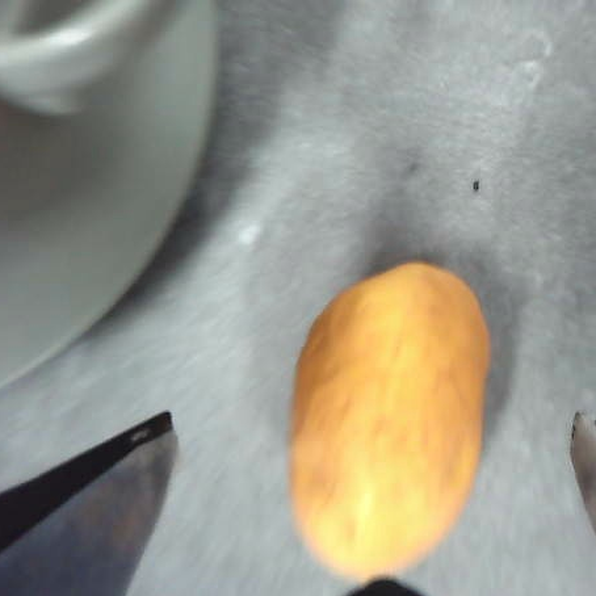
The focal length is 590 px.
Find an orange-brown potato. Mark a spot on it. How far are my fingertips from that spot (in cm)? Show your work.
Where the fingertips would meet: pixel (374, 427), depth ~ 13.4 cm
Orange-brown potato: pixel (395, 355), depth ~ 15.5 cm
Forward = object depth - fingertip depth = 15.5 - 13.4 = 2.1 cm
Right of the fingertips ~ 0.5 cm
Down from the fingertips ~ -1.5 cm
Straight-line distance = sqrt(forward**2 + right**2 + down**2) = sqrt(2.1**2 + 0.5**2 + (-1.5)**2) = 2.6 cm
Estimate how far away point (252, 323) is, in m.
0.222
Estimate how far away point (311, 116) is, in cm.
22.6
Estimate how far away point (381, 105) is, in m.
0.224
